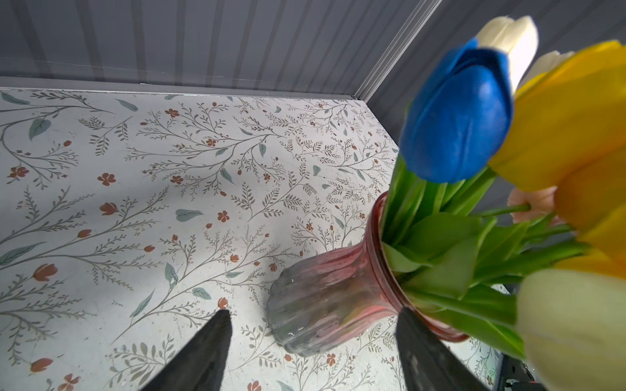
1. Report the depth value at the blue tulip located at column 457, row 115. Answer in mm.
approximately 67 millimetres
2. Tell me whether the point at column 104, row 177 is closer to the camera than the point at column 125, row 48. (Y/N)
Y
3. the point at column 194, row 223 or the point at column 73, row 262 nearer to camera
the point at column 73, row 262
